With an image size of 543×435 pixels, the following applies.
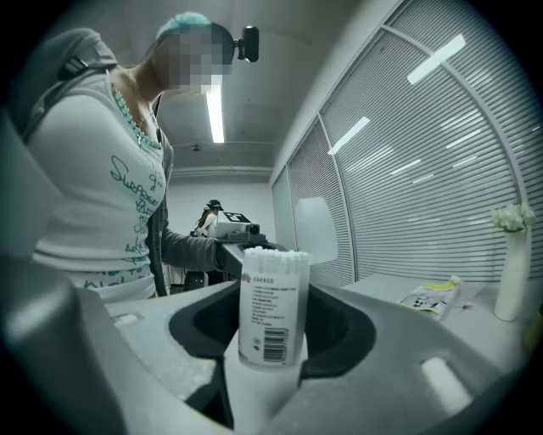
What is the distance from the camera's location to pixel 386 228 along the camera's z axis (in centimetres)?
69.3

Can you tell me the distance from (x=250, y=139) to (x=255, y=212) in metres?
2.020

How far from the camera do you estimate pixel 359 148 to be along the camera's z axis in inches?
33.38

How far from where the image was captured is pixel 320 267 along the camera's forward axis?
146.0 cm

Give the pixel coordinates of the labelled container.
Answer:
(271,302)

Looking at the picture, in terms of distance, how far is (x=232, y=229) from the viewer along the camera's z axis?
242 millimetres

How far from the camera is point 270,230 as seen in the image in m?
3.277

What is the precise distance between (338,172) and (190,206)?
350.3 cm

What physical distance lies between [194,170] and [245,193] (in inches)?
58.28

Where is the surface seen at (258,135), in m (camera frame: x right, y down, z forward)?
(-0.363, -2.180, 3.062)

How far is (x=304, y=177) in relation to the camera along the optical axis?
1.782 m

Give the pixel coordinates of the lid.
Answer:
(316,228)

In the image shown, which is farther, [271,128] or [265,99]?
[271,128]

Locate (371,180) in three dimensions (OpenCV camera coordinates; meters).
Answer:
(0.738, -0.272, 0.791)

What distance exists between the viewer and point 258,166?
11.685 feet

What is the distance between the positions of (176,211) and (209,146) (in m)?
1.961

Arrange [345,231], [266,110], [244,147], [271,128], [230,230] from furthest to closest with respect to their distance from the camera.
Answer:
1. [244,147]
2. [271,128]
3. [266,110]
4. [345,231]
5. [230,230]

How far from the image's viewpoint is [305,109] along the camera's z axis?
4.965 feet

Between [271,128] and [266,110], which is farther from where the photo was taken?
[271,128]
